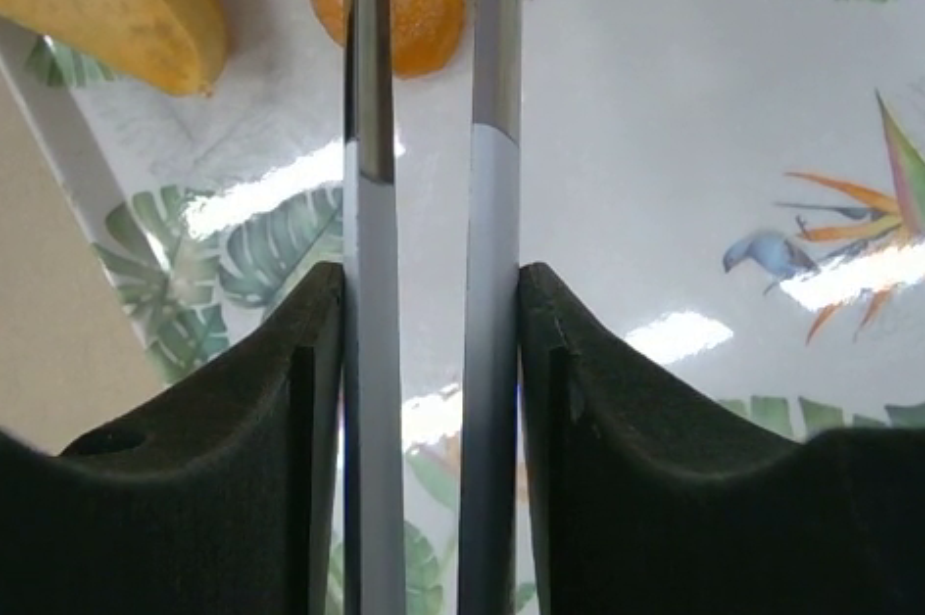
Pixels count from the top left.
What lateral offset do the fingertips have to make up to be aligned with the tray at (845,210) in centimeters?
Probably 13 cm right.
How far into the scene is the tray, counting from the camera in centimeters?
I'd say 26 cm.
